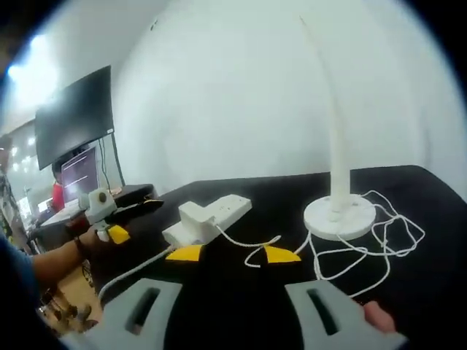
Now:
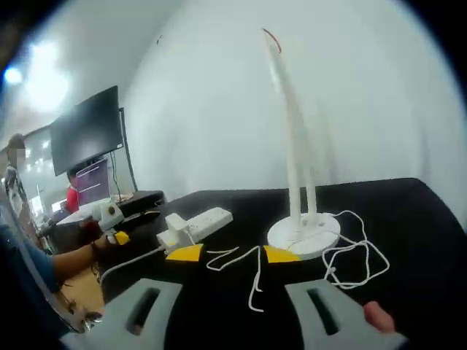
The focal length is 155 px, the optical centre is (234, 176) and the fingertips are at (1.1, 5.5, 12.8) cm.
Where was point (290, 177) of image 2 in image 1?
[332, 156]
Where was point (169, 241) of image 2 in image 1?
[184, 238]
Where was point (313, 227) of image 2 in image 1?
[348, 206]
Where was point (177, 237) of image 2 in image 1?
[198, 231]
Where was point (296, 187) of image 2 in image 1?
[338, 165]
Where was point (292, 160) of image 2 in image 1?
[335, 140]
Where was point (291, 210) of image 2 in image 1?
[332, 189]
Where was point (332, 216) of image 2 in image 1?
[361, 196]
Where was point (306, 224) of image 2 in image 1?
[342, 204]
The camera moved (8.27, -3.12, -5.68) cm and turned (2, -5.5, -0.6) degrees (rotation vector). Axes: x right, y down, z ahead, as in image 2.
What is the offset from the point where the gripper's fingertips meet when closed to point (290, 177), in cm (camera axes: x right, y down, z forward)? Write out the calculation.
Match in image 1: (332, 156)
Lens distortion: too large to triangulate
Depth by eye ≈ 24.9 cm
Right of the camera ≈ 9.4 cm
Down from the camera ≈ 0.1 cm
From the fingertips = (right, down, depth) − fingertips = (9.4, 0.1, 24.9) − (1.1, 5.5, 12.8) = (8.3, -5.4, 12.1) cm
Between the fingers? no
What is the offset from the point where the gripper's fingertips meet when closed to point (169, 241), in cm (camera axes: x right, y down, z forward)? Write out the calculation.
Match in image 1: (184, 238)
Lens distortion: too large to triangulate
Depth by eye ≈ 30.9 cm
Right of the camera ≈ -14.7 cm
Down from the camera ≈ 14.9 cm
From the fingertips = (right, down, depth) − fingertips = (-14.7, 14.9, 30.9) − (1.1, 5.5, 12.8) = (-15.8, 9.4, 18.1) cm
Between the fingers? no
